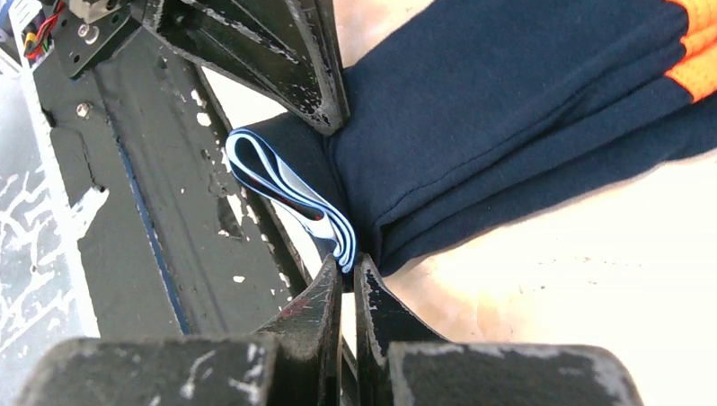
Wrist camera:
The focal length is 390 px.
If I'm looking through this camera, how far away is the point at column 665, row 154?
5.1 inches

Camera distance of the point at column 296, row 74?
6.1 inches

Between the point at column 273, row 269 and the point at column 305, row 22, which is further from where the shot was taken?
The point at column 273, row 269

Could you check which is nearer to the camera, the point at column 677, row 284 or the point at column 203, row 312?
The point at column 677, row 284

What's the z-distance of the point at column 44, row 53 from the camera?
11.6 inches

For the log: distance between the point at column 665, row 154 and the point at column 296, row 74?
5.3 inches

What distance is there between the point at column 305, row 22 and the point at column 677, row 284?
6.0 inches

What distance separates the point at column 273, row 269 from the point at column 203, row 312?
1.8 inches

